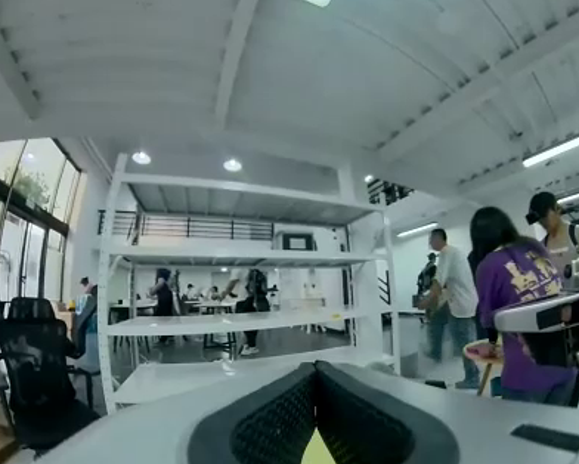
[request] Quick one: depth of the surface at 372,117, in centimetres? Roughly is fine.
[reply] About 217 centimetres.
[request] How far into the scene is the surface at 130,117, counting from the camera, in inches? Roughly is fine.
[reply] That's 72 inches.
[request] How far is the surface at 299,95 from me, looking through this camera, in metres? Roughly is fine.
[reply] About 1.93 metres from the camera.
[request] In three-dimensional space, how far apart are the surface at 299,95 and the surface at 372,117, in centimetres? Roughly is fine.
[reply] Straight line: 82 centimetres.
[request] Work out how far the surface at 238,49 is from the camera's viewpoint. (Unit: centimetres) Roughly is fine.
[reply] About 130 centimetres from the camera.
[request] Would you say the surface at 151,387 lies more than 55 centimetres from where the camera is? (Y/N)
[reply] Y
